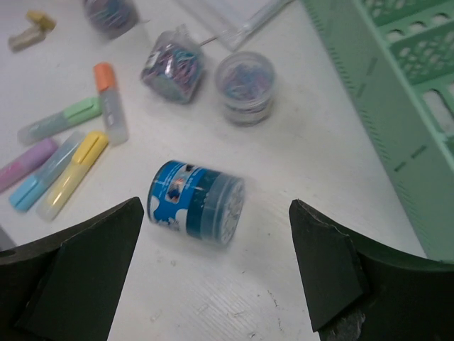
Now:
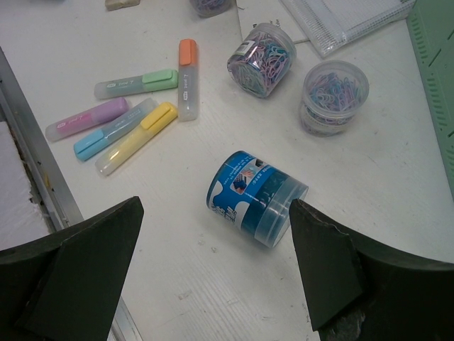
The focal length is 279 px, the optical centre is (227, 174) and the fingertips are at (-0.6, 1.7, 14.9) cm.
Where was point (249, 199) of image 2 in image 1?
[186, 205]
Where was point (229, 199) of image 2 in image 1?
[168, 211]
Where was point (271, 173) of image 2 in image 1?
[202, 175]
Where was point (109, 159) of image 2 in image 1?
[50, 203]
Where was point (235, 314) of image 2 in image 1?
[208, 319]
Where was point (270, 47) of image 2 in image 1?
[177, 54]
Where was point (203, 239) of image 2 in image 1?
[160, 255]
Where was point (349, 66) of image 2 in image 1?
[253, 54]
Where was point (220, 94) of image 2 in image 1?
[146, 110]
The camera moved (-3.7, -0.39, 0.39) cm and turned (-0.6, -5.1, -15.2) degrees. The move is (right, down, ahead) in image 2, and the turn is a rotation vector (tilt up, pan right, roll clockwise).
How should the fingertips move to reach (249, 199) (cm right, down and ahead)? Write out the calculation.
In image 1: (186, 205)
Lens distortion: small
Corrected for the turn = (186, 205) rotated by (0.6, 5.1, 15.2) degrees = (205, 193)
Disparity in x = 205 - 249 = -44 px
Pixels from centre = 205 - 227 = -22 px
Depth = (focal length · move right - pixels from centre · move ahead) / disparity = (279 · (-3.7) - (-22) · 0.39) / (-44) = (-1032.3 - (-8.58)) / (-44) = -1023.72 / (-44) = 23.3 cm
Right of the camera = (x - centre x) · depth / focal length = (249 - 227) · 23.3 / 279 = 1.8 cm
Down from the camera = (y - centre y) · depth / focal length = (199 - 174) · 23.3 / 279 = 2.1 cm
Offset = (right, down, depth) - fingertips = (1.8, 2.1, 23.3) - (-0.6, 1.7, 14.9) = (2.4, 0.4, 8.4) cm
Between the fingers? no
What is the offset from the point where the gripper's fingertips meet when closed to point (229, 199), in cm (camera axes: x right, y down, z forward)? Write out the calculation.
In image 1: (168, 211)
Lens distortion: small
Corrected for the turn = (168, 211) rotated by (0.6, 5.1, 15.2) degrees = (186, 194)
Disparity in x = 186 - 229 = -43 px
Pixels from centre = 186 - 227 = -41 px
Depth = (focal length · move right - pixels from centre · move ahead) / disparity = (279 · (-3.7) - (-41) · 0.39) / (-43) = (-1032.3 - (-15.99)) / (-43) = -1016.31 / (-43) = 23.6 cm
Right of the camera = (x - centre x) · depth / focal length = (229 - 227) · 23.6 / 279 = 0.2 cm
Down from the camera = (y - centre y) · depth / focal length = (199 - 174) · 23.6 / 279 = 2.1 cm
Offset = (right, down, depth) - fingertips = (0.2, 2.1, 23.6) - (-0.6, 1.7, 14.9) = (0.8, 0.4, 8.7) cm
Between the fingers? no
